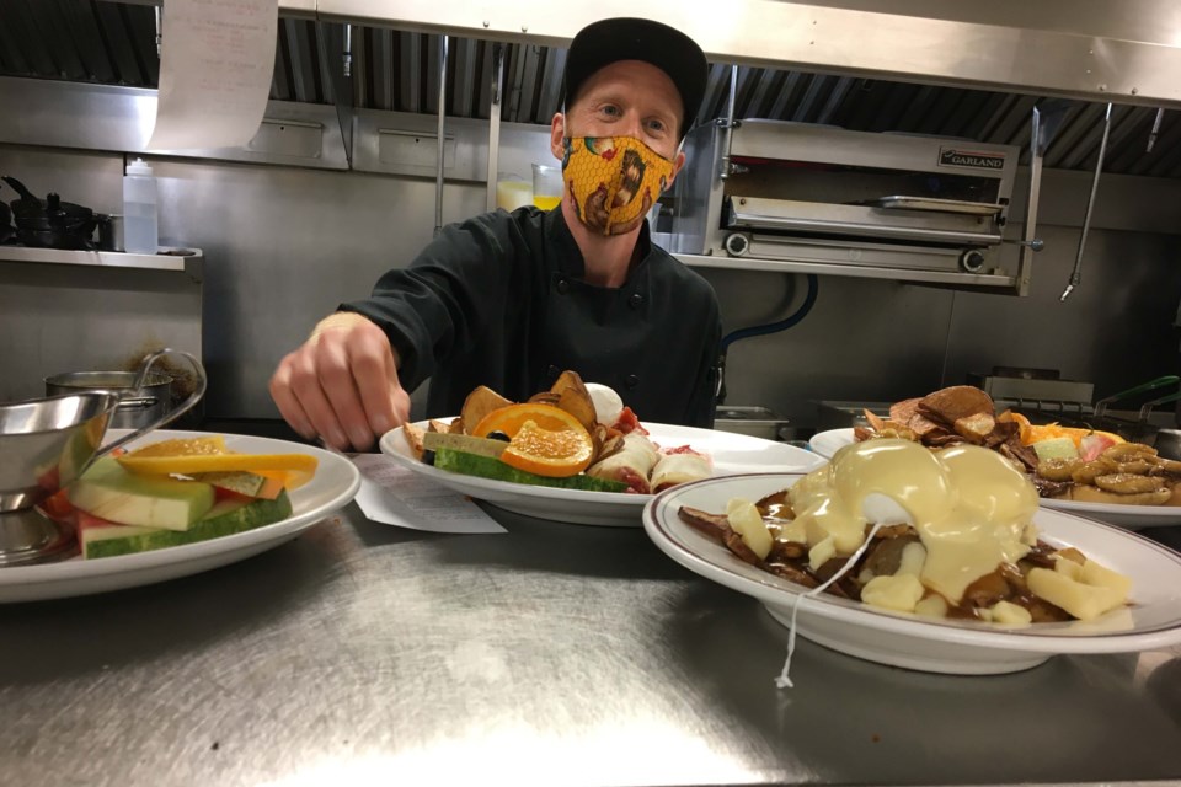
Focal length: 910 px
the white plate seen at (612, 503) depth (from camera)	63 centimeters
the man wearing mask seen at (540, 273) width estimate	38 centimeters
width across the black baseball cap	19 centimeters
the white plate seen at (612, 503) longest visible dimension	32 centimeters
